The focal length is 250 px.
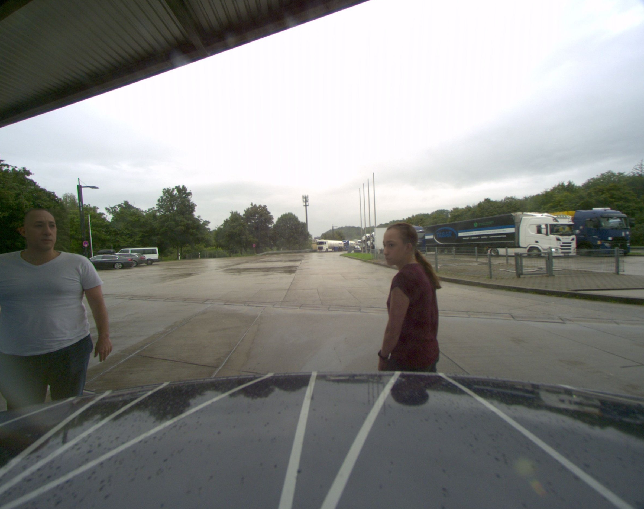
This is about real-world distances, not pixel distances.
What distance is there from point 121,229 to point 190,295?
38.5 meters

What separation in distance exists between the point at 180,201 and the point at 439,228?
138 ft

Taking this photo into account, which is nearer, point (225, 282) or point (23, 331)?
point (23, 331)

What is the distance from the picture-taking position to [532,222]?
21650mm

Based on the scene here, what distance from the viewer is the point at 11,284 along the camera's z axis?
56.4 inches

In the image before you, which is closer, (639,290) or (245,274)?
(639,290)

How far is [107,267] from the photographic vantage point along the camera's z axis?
21448 mm

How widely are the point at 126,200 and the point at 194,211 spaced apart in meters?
46.9

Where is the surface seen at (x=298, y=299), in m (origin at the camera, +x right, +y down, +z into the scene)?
(-0.78, 1.40, 7.82)

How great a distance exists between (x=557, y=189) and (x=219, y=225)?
65.3 m

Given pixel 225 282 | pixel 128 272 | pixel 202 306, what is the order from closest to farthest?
pixel 202 306 → pixel 225 282 → pixel 128 272

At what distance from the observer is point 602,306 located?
604 cm

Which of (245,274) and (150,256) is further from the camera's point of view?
(150,256)

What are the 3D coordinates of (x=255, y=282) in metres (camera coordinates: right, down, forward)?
(-3.26, 1.32, 11.79)

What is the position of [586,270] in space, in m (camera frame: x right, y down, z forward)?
(10.61, 0.62, 10.34)

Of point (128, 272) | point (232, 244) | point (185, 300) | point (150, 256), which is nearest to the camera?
point (185, 300)

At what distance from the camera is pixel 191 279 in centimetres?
1350

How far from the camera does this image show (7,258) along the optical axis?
137cm

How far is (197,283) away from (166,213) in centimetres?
3675

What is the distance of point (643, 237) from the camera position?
1246 inches

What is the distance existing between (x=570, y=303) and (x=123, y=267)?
96.4ft

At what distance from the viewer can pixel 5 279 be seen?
1412mm

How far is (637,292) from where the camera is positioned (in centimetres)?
693
